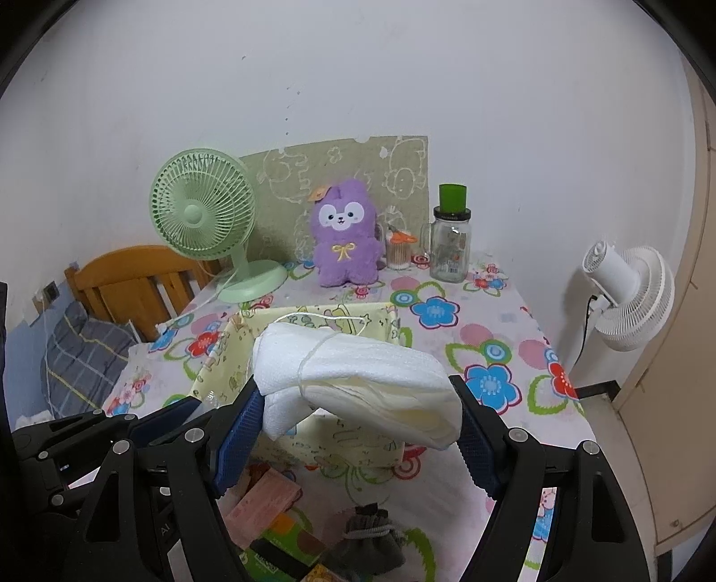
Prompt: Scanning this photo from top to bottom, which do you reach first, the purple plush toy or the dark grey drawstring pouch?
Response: the purple plush toy

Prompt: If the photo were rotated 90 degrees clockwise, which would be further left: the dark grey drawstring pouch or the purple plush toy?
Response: the dark grey drawstring pouch

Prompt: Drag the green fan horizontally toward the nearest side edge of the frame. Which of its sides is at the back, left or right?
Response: right

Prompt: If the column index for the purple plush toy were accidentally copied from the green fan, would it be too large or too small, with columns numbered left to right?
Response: too small

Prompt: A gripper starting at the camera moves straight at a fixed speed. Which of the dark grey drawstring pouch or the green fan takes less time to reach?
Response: the dark grey drawstring pouch

